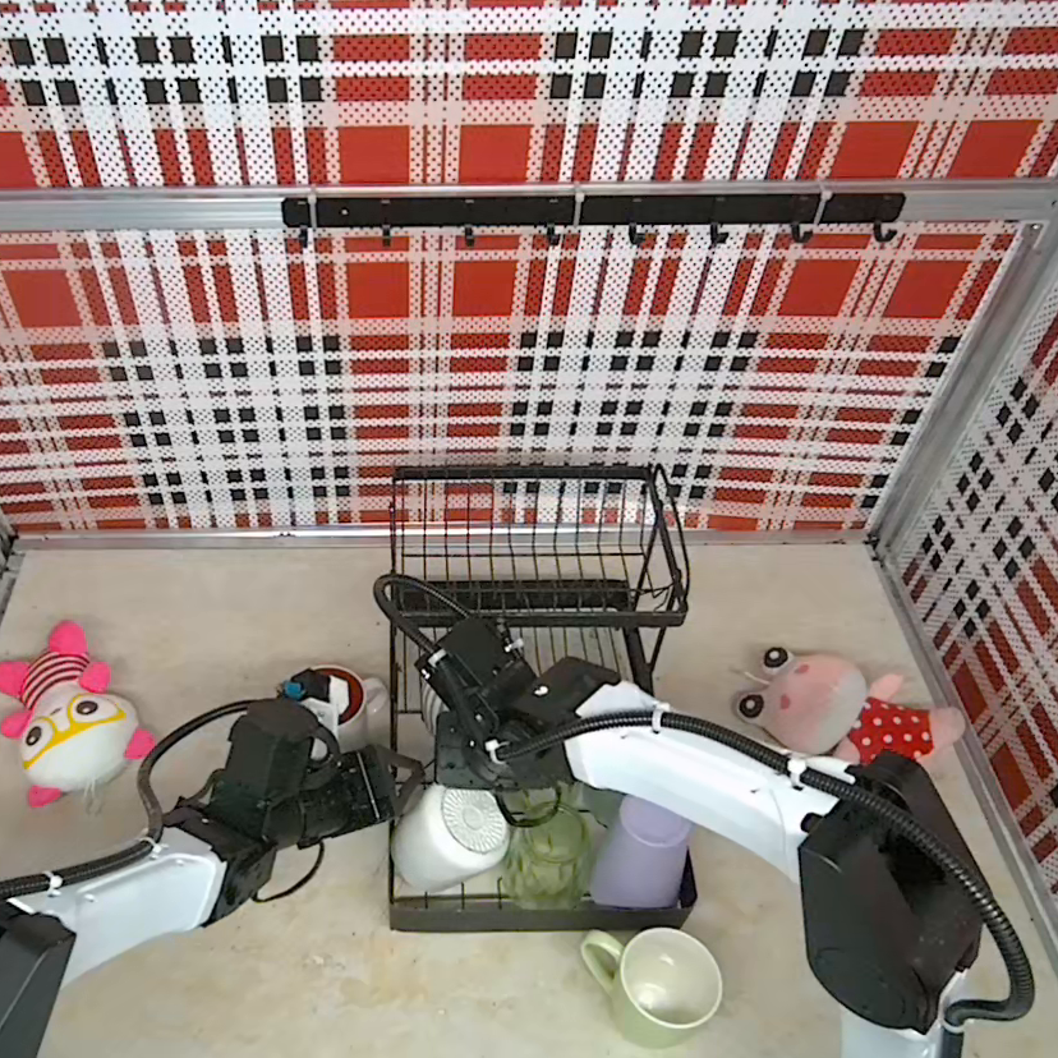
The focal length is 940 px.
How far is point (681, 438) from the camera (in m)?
1.183
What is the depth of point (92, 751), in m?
0.957
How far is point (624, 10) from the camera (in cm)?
79.6
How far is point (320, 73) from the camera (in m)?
0.834
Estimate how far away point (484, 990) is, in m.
0.865
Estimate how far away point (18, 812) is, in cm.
97.5
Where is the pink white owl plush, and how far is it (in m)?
(77, 736), 0.955 m
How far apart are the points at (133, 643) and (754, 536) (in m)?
0.825
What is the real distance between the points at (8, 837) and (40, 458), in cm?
48.4
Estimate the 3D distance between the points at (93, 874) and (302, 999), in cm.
39.1
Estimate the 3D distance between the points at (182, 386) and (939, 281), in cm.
84.9
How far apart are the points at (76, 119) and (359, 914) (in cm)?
79.2
